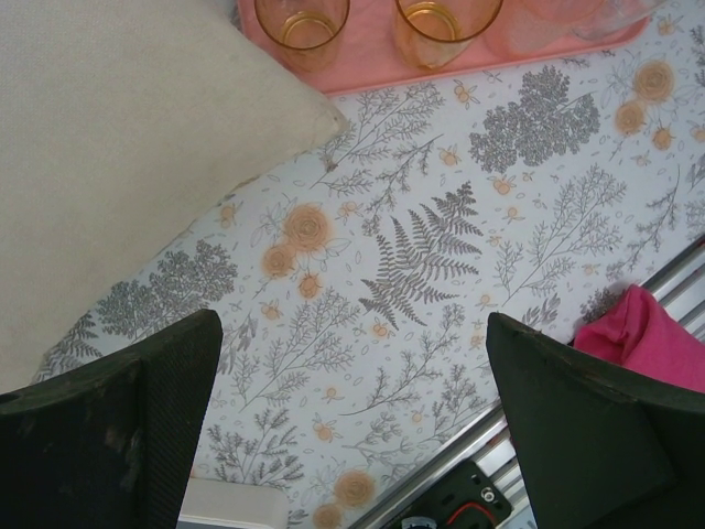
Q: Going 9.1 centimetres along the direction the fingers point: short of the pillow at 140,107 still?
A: Yes.
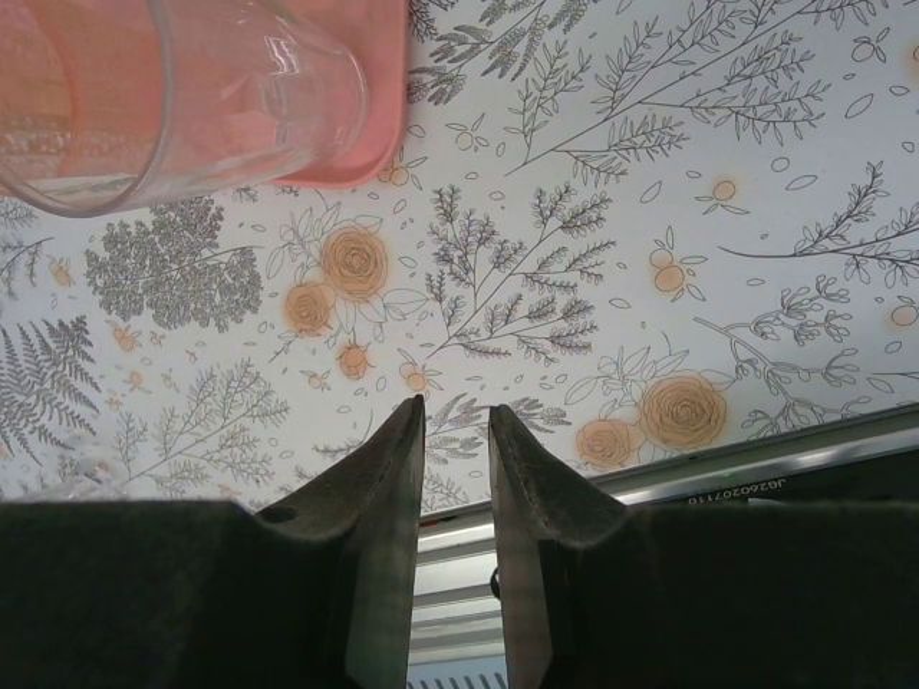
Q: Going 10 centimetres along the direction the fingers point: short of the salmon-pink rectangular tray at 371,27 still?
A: Yes.
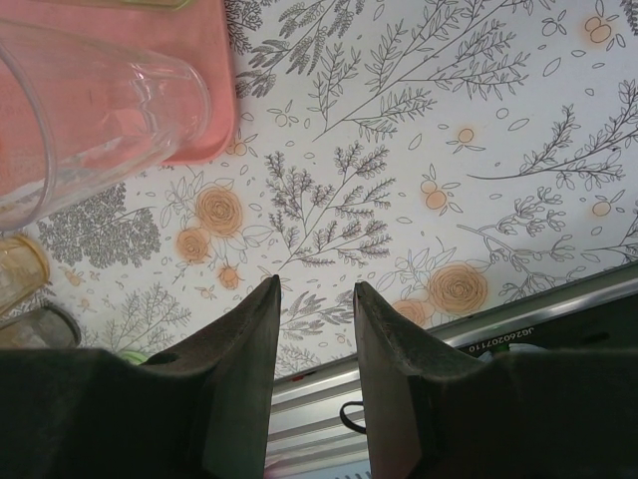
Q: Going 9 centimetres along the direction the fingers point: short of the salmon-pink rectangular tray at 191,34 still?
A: Yes.
